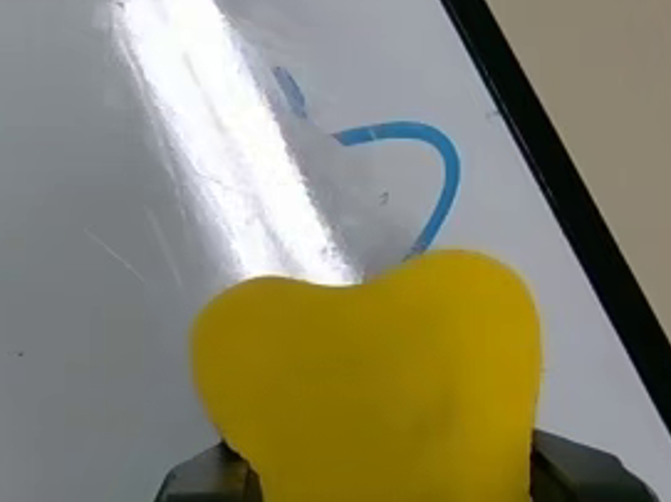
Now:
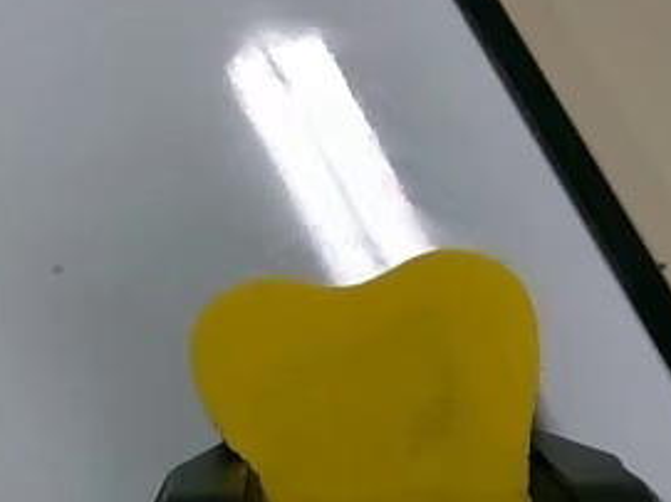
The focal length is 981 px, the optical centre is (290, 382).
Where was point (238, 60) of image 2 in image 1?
out of view
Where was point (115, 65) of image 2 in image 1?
out of view
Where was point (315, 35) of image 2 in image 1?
out of view
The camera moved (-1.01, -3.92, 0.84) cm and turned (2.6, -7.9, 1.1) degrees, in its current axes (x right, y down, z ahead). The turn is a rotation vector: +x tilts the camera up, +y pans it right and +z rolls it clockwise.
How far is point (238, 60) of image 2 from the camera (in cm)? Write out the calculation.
Same point in image 1: out of view, so can't triangulate
Depth by eye ≈ 13.1 cm
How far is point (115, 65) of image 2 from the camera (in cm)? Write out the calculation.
Same point in image 1: out of view, so can't triangulate
Depth by eye ≈ 13.4 cm
